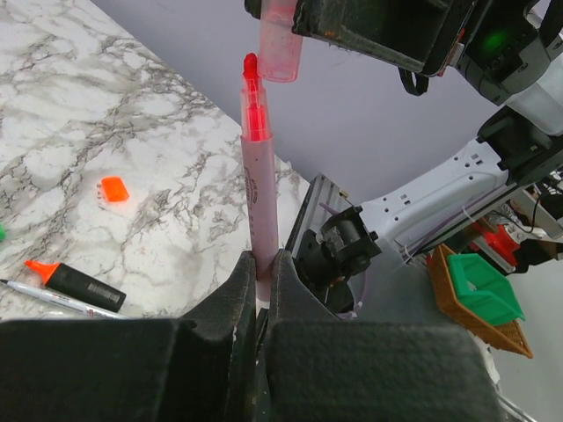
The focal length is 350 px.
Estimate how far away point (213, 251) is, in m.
0.50
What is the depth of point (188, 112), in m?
0.67
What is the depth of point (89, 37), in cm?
62.0
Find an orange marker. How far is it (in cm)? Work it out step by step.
Position in the image: (62, 277)
Edges: (69, 296), (78, 271)
Size in pixels = √((78 - 69)² + (296 - 271)²) = 27 px
True size ≈ 2.5 cm
Distance = focal length × true size / size in pixels = 350 × 2.5 / 27 = 32.4 cm
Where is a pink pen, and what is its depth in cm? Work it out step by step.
Position in the image: (257, 140)
Edges: (245, 180), (274, 179)
Size in pixels = √((274 - 245)² + (180 - 179)²) = 29 px
True size ≈ 1.0 cm
Distance = focal length × true size / size in pixels = 350 × 1.0 / 29 = 12.1 cm
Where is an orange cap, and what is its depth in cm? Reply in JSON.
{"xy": [114, 189], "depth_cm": 44.9}
